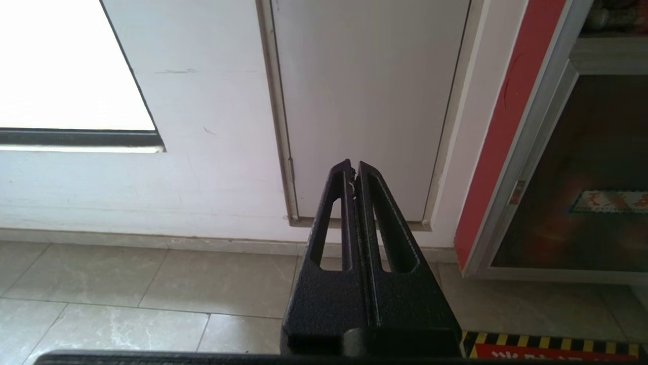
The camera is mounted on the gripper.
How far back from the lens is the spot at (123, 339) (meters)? 1.20
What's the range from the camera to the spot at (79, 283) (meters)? 1.40
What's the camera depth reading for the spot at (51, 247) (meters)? 1.56
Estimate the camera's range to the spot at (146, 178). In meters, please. 1.26
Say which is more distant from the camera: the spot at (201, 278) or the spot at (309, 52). spot at (201, 278)
